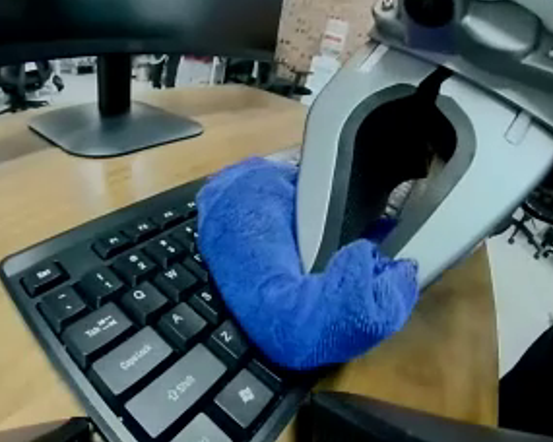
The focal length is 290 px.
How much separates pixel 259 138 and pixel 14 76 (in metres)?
2.790

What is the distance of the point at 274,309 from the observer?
0.376 feet

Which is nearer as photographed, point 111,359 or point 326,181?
point 111,359

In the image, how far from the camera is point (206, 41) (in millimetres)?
367

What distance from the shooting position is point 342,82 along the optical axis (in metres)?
0.148

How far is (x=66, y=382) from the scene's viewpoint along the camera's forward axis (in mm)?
78

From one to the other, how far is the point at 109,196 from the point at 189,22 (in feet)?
0.871

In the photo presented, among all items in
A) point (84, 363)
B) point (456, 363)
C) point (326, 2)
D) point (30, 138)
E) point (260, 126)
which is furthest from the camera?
point (326, 2)

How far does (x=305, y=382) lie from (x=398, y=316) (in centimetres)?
4.7

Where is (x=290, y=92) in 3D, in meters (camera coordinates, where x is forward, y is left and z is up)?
(3.066, -0.177, 1.354)

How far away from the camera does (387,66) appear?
0.471ft

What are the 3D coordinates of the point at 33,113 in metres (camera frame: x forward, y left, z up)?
(0.328, 0.341, 0.174)

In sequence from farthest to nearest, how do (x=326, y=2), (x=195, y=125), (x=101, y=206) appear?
1. (x=326, y=2)
2. (x=195, y=125)
3. (x=101, y=206)

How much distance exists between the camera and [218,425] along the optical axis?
0.279 ft

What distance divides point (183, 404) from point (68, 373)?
0.045m

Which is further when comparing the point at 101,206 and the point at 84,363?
the point at 101,206

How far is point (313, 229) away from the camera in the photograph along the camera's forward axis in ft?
0.434

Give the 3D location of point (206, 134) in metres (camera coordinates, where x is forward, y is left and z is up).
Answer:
(0.372, 0.087, 0.115)

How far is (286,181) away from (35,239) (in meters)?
0.157

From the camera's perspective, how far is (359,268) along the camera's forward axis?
11.2cm

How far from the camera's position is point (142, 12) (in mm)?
266

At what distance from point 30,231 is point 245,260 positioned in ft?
0.484

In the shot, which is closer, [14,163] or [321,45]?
[14,163]
